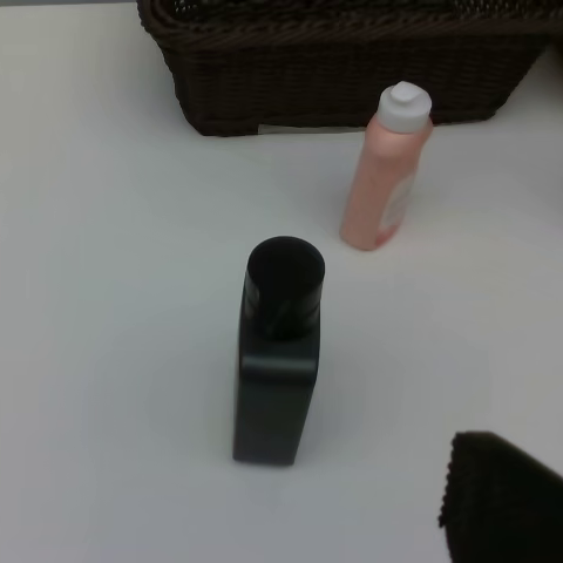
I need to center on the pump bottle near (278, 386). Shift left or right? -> Right
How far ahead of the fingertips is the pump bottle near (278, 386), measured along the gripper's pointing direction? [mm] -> 155 mm
